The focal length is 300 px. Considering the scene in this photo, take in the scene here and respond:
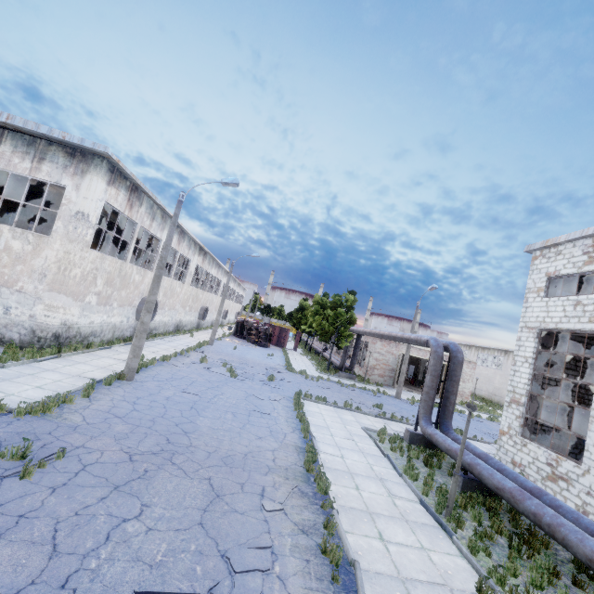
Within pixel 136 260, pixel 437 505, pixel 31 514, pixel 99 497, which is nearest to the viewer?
pixel 31 514

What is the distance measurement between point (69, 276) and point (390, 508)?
16.3m

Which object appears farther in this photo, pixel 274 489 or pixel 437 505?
pixel 437 505

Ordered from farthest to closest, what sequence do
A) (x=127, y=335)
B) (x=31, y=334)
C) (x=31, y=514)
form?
(x=127, y=335), (x=31, y=334), (x=31, y=514)

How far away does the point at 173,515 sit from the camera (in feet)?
19.5

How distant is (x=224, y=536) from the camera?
5.73m

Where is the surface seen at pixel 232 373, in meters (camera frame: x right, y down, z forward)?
(-4.03, 4.79, 18.58)

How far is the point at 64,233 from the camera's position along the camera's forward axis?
14.2 metres

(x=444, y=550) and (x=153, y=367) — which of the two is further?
(x=153, y=367)

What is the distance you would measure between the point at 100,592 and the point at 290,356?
111ft

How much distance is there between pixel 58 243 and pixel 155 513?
1372 cm

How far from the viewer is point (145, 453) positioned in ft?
25.9

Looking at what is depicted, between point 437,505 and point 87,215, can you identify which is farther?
point 87,215

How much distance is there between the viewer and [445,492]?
948cm

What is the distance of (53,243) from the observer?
1413 centimetres

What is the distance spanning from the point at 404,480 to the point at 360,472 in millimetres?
1620

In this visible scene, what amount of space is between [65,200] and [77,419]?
11.0 meters

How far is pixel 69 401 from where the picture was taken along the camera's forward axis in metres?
9.56

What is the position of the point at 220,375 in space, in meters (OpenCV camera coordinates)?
(-4.78, 4.90, 18.55)

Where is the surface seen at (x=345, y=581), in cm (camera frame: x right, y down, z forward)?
(89, 519, 542)

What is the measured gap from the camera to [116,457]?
7406 millimetres

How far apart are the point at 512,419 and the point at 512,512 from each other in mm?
6563

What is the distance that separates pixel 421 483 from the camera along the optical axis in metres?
10.4
